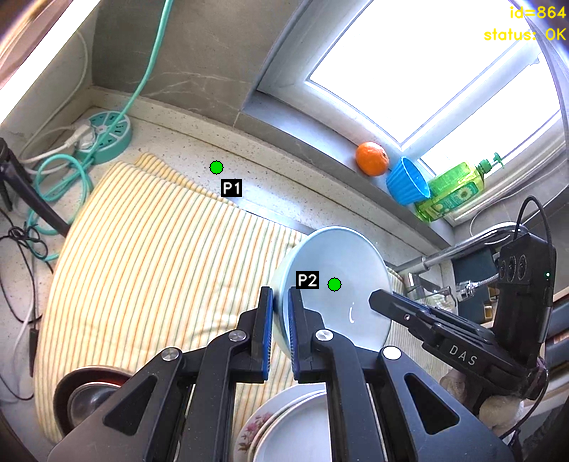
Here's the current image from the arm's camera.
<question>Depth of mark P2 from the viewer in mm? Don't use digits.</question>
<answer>one hundred sixty-seven millimetres</answer>
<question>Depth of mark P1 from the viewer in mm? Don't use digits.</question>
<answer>three hundred sixty-three millimetres</answer>
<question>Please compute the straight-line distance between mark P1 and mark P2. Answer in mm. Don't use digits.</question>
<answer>two hundred ninety-eight millimetres</answer>
